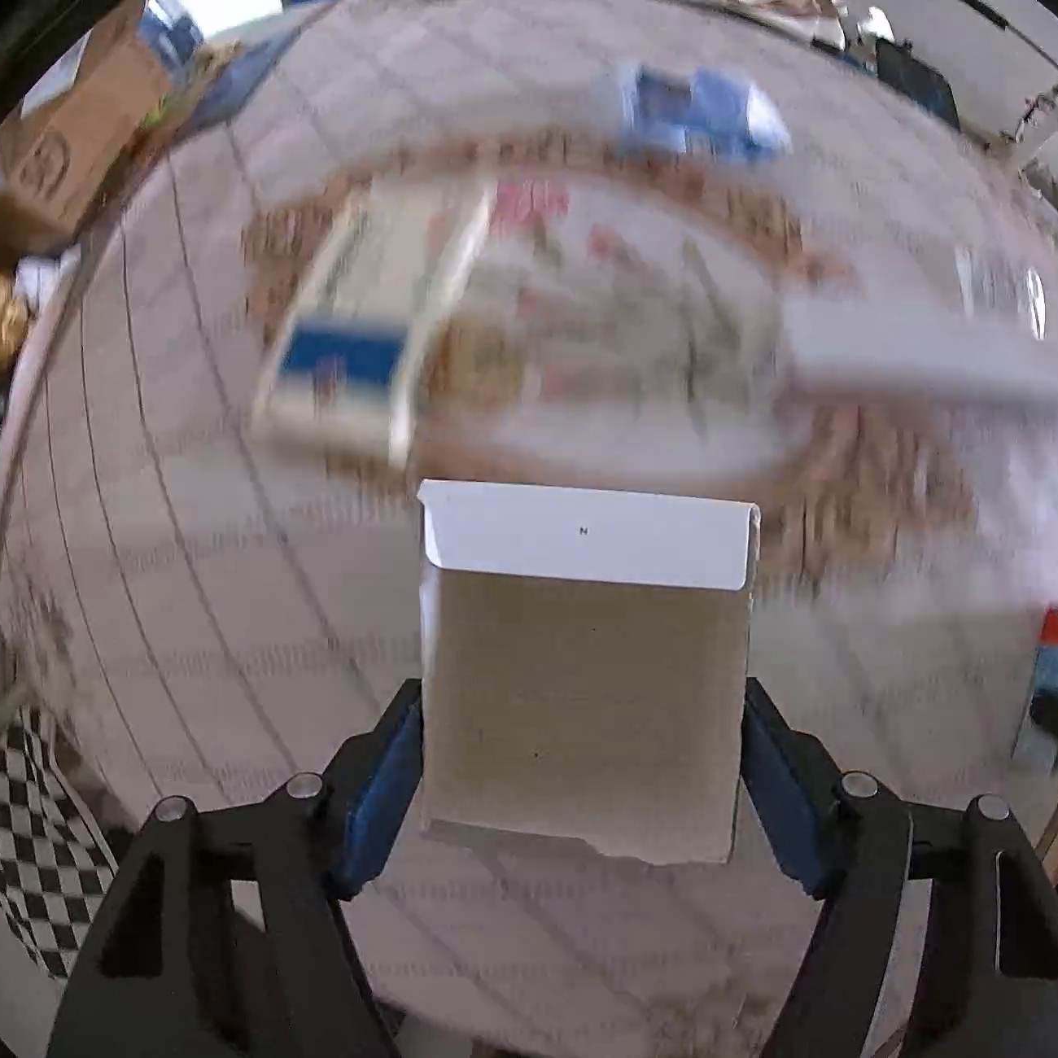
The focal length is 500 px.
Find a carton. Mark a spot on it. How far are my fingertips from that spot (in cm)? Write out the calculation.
Where the fingertips would meet: at (580, 685), depth ≈ 13.1 cm
Carton: at (586, 622), depth ≈ 9.5 cm
Ahead = object depth - fingertip depth = 9.5 - 13.1 = -3.6 cm
Right of the fingertips ≈ 0.1 cm
Down from the fingertips ≈ -2.2 cm
Straight-line distance = √(ahead² + right² + down²) = √((-3.6)² + 0.1² + (-2.2)²) = 4.2 cm
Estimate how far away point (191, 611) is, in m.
0.19
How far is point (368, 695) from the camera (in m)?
0.19
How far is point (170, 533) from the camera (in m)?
0.20
